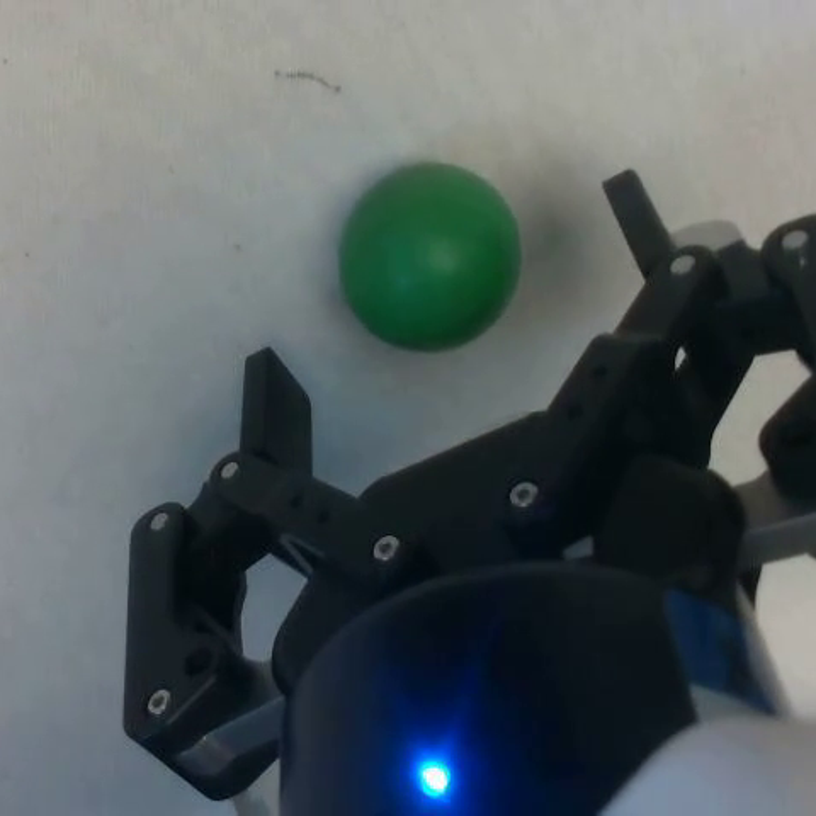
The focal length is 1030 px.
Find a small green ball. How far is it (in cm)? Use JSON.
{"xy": [429, 255], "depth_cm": 23.8}
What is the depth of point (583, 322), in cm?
29.5
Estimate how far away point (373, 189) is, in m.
0.25
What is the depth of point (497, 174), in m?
0.26
